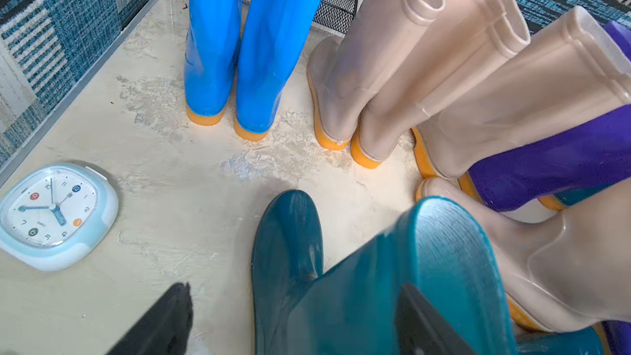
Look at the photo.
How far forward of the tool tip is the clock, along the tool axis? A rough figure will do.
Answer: 17 centimetres
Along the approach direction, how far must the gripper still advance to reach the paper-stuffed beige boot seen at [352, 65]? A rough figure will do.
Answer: 30 centimetres
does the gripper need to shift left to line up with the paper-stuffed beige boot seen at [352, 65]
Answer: Nope
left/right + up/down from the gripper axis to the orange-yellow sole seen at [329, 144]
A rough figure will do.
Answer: 6 centimetres right, 13 centimetres down
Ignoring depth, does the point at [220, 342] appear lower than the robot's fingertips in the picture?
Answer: Yep
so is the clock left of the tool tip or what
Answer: Yep
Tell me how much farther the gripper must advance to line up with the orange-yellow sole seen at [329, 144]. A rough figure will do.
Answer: 35 centimetres
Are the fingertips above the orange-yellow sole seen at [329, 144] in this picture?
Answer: Nope
